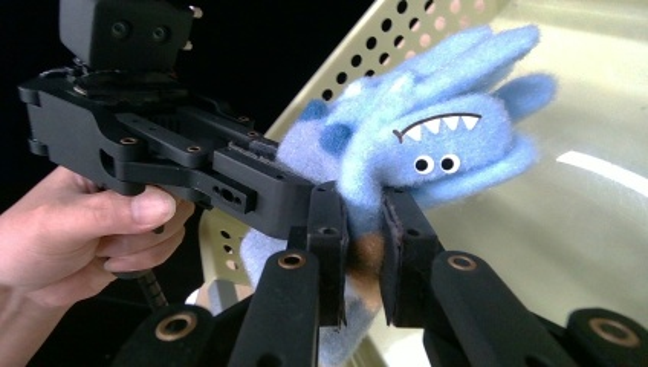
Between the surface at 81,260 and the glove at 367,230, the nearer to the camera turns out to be the glove at 367,230.
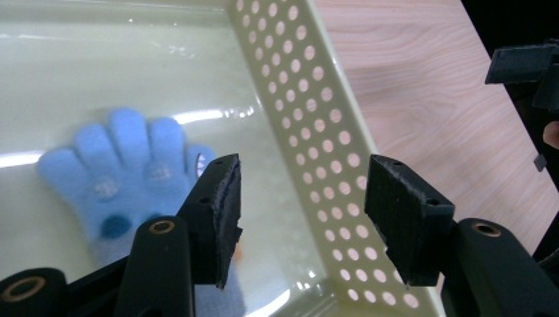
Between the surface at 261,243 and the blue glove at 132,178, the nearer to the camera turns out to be the blue glove at 132,178.
